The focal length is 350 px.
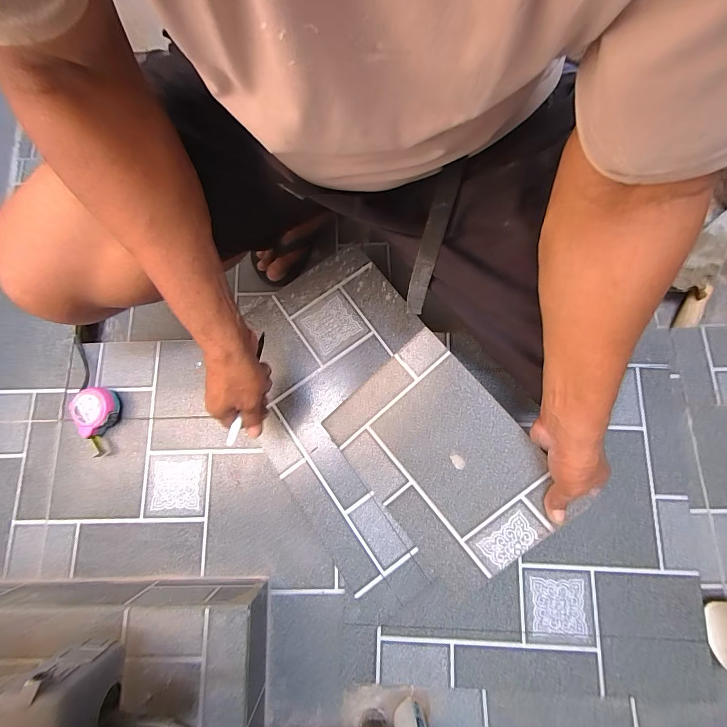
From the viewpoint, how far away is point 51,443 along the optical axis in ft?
1.834

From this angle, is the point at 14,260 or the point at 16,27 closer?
the point at 16,27

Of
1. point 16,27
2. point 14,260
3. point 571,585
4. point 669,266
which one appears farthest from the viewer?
point 571,585

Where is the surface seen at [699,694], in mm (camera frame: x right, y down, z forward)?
(456, 450, 471)

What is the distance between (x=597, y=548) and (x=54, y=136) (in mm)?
754

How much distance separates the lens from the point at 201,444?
21.74 inches

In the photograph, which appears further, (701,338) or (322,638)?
(701,338)

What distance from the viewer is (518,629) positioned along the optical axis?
0.481m

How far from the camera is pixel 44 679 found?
12.21 inches

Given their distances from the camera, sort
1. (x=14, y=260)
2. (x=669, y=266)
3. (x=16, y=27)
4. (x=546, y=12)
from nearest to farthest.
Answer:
(x=546, y=12) → (x=16, y=27) → (x=669, y=266) → (x=14, y=260)

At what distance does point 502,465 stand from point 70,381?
0.689 m

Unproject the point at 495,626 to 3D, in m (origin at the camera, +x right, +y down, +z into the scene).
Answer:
(0.184, 0.368, 0.484)

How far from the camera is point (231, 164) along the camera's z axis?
0.399 m

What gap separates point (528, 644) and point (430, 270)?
1.733 ft

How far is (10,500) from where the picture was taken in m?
0.541

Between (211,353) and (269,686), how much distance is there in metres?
0.479

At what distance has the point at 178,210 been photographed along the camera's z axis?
31.5 centimetres

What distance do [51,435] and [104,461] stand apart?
0.348 ft

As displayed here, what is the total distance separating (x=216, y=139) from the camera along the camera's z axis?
38.1cm

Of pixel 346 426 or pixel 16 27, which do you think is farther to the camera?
pixel 346 426

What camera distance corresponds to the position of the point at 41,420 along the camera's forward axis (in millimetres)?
566

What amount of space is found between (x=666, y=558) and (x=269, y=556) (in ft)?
1.877

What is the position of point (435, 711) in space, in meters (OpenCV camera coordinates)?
(0.099, 0.477, 0.474)
